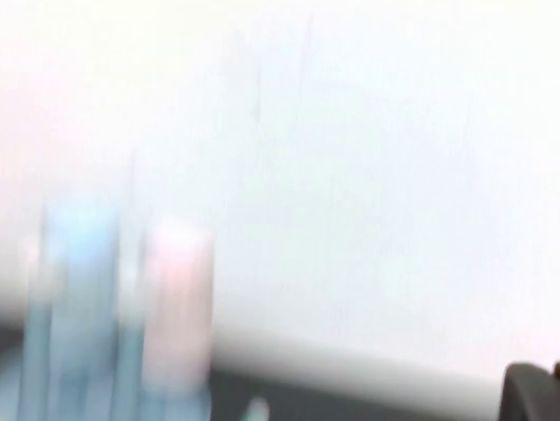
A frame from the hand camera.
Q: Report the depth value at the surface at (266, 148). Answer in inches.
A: Approx. 24.8 in.
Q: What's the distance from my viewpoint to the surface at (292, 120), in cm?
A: Approx. 61.7 cm.
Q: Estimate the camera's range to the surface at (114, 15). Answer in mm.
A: Approx. 628 mm.
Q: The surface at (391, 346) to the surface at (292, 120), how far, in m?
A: Approx. 0.254 m.
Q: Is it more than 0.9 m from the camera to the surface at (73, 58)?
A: Nope.
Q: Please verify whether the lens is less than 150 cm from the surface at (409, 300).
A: Yep.
